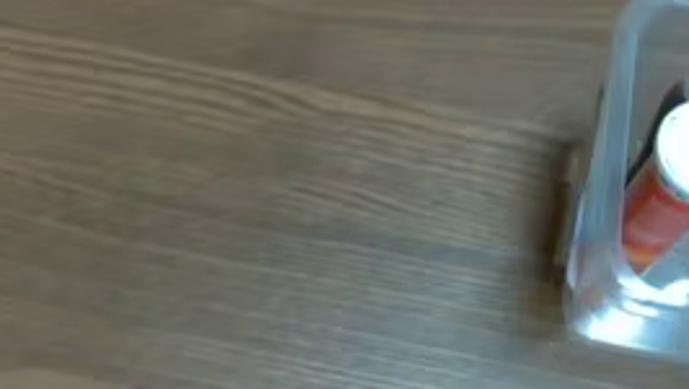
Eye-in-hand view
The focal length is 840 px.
[request] How long would a straight line from the point at <666, 374> to the point at <216, 346> be, in millimetres?
[reply] ~207 mm
[request] At what distance from the camera does the point at <205, 149> appear, in millimetres?
[reply] ~414 mm
[request] Find the distance between the point at <615, 304> and the camera. [millimetres]
[reply] ~313 mm
[request] Please tell me whether the point at <643, 167> or the point at <666, 374> is farther from the camera.
[reply] the point at <666, 374>
[request] Judge whether the point at <216, 346> lies more than 250 mm away from the camera.
[reply] yes
[request] What depth does the camera see the point at <167, 14> at, in millimetres?
[reply] ~443 mm
